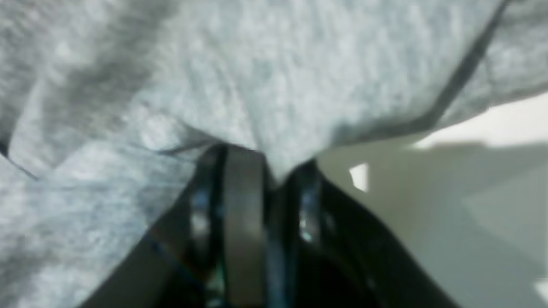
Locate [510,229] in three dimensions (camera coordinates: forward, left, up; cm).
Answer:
(10.9, -5.8, -1.8)

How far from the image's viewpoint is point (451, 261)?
115 mm

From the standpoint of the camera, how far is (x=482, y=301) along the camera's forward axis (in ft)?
0.37

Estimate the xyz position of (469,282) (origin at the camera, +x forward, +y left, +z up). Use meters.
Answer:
(0.114, -0.050, -0.033)

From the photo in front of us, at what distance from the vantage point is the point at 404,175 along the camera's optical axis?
116 mm

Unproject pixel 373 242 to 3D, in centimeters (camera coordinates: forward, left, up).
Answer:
(8.2, -1.8, -1.6)

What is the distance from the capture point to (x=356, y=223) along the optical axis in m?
0.09

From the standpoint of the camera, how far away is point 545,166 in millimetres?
105

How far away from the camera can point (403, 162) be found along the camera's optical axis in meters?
0.12

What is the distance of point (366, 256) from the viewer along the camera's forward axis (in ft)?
0.26

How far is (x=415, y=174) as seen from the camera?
0.12 m

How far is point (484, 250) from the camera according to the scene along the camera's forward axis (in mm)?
112
